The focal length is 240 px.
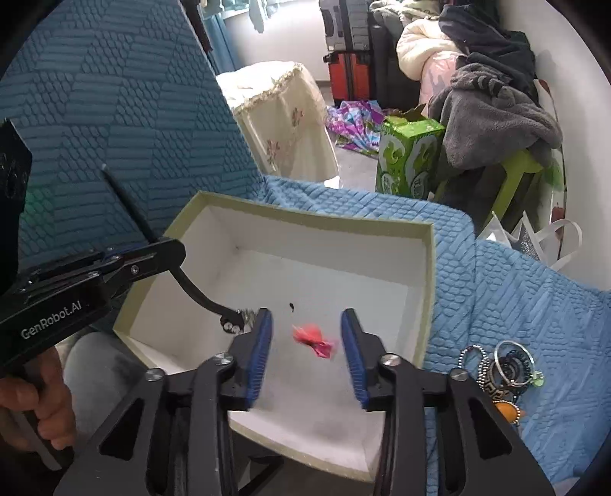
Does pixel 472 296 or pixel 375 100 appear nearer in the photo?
pixel 472 296

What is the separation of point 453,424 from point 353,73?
4.967 ft

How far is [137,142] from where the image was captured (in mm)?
189

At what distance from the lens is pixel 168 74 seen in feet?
0.60

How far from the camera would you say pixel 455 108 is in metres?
0.43

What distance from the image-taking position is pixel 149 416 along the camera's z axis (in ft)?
0.14

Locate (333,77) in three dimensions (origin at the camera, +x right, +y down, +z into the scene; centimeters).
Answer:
(18.1, -107.0, 111.7)

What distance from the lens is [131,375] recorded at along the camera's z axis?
16.1 centimetres

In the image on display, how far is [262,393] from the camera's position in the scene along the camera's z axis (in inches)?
8.30

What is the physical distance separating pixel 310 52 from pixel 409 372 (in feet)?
7.36

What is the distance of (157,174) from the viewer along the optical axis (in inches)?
8.92

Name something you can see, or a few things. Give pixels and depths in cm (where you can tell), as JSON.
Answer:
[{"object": "blue cover", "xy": [535, 317]}, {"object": "white box", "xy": [325, 225], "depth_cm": 19.6}]

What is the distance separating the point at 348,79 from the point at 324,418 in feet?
5.00

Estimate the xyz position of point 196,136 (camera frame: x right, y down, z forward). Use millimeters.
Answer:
(-140, -155, 257)

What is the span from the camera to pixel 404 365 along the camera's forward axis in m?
0.07

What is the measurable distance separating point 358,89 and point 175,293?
144.6 centimetres

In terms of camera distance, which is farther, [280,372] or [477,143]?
[477,143]

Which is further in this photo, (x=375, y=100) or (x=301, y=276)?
(x=375, y=100)
